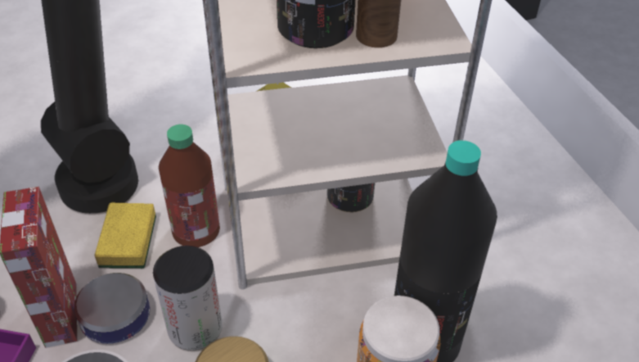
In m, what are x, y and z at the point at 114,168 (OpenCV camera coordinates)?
(-0.277, -0.017, 0.977)

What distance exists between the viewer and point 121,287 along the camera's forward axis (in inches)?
34.45

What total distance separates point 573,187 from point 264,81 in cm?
56.3

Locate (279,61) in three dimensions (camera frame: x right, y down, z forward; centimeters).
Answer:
(-3.9, -11.8, 70.6)

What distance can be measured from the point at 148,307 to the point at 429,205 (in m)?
0.395

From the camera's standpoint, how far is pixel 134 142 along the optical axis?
3.637 ft

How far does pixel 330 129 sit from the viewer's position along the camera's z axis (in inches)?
34.47

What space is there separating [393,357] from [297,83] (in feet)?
2.069

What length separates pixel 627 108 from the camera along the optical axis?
8.389 feet

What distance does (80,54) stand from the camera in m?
0.858

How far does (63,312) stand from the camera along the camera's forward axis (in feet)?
2.682

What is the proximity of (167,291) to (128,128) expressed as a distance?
43.3cm

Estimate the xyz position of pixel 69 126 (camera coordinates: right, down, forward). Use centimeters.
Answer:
(-31.9, -7.0, 92.4)

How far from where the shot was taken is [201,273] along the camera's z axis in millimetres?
783

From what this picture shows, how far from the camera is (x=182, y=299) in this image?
77.8cm

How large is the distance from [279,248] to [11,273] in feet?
1.090

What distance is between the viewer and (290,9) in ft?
2.272

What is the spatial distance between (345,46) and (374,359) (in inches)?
12.32
